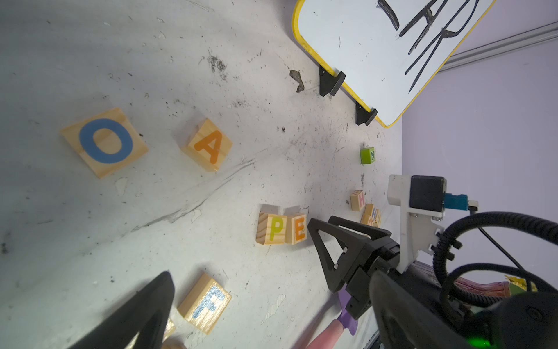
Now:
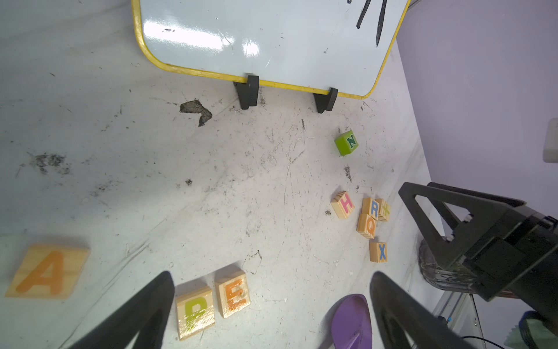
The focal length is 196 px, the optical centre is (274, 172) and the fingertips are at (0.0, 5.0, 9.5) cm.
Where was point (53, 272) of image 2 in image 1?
[214, 146]
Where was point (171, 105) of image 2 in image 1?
[286, 67]
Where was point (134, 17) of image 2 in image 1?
out of view
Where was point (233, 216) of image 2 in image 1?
[300, 171]
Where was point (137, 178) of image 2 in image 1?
[258, 108]
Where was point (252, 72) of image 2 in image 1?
[342, 71]
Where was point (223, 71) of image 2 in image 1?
[326, 60]
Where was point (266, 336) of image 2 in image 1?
[301, 276]
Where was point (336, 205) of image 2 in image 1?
[355, 198]
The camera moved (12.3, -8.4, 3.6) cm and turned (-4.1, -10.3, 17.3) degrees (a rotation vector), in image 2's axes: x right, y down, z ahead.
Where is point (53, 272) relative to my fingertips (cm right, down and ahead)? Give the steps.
In image 1: (214, 146)
Lens distortion: small
Corrected for the turn = (214, 146) rotated by (4.1, 10.3, -17.3) degrees = (243, 146)
Shift in x = 243 − 53 = 190 px
Pixels from centre = 243 − 274 = -31 px
Depth = (focal length × move right − pixels from centre × move ahead) ÷ shift = (196 × 12.3 − (-31) × 3.6) ÷ 190 = (2410.8 − (-111.6)) ÷ 190 = 2522.4 ÷ 190 = 13.3 cm
Right of the camera ≈ -15.0 cm
Down from the camera ≈ 6.4 cm
From the fingertips = (right, down, depth) − fingertips = (-15.0, 6.4, 13.3) − (0.0, 5.0, 9.5) = (-15.0, 1.4, 3.8) cm
Between the fingers? no
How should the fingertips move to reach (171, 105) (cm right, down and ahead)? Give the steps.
In image 1: (286, 67)
Lens distortion: small
Corrected for the turn = (286, 67) rotated by (4.1, 10.3, -17.3) degrees = (287, 43)
Shift in x = 287 − 171 = 116 px
Pixels from centre = 287 − 274 = 13 px
Depth = (focal length × move right − pixels from centre × move ahead) ÷ shift = (196 × 12.3 − 13 × 3.6) ÷ 116 = (2410.8 − 46.8) ÷ 116 = 2364 ÷ 116 = 20.4 cm
Right of the camera ≈ -10.7 cm
Down from the camera ≈ -6.4 cm
From the fingertips = (right, down, depth) − fingertips = (-10.7, -6.4, 20.4) − (0.0, 5.0, 9.5) = (-10.7, -11.4, 10.9) cm
Between the fingers? no
